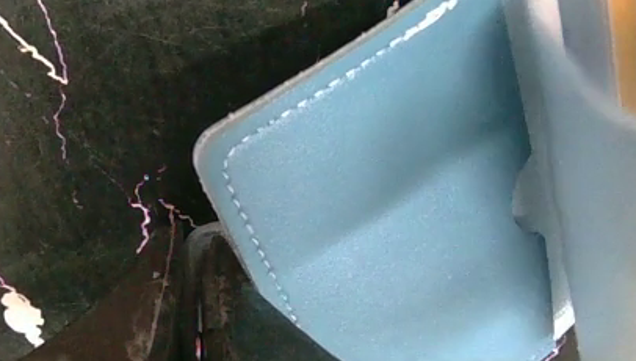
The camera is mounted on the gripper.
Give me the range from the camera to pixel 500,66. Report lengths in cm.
around 12.8 cm
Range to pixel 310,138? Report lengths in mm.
around 108 mm
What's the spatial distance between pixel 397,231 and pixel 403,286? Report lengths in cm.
around 1.3 cm
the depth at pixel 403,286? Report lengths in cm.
around 13.5 cm
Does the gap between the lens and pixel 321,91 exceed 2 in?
yes
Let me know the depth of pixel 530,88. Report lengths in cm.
around 13.4 cm
